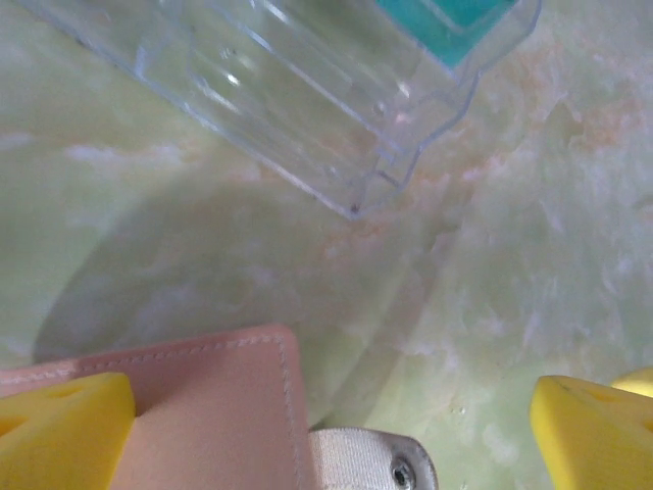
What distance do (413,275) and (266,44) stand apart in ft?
0.39

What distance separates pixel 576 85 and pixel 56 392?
35.5 centimetres

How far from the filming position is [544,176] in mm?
251

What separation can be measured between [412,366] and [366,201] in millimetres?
75

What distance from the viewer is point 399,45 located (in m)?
0.21

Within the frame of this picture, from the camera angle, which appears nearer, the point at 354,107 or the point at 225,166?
the point at 225,166

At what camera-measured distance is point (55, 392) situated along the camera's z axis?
79 millimetres

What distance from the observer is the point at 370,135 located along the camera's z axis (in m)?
0.19

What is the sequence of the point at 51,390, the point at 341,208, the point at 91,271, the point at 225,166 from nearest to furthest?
the point at 51,390 < the point at 91,271 < the point at 225,166 < the point at 341,208

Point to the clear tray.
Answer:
(306,92)

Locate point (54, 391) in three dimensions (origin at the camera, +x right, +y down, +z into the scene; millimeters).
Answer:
(-54, 29, 79)

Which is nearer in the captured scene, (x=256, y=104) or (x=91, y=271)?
(x=91, y=271)

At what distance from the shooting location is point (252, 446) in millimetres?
128

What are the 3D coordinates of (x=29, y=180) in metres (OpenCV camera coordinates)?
(-0.089, -0.019, 0.119)

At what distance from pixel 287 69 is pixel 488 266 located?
139mm

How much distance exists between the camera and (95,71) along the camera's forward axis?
5.27 inches

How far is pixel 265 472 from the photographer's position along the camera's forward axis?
0.13 metres

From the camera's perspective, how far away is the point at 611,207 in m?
0.28
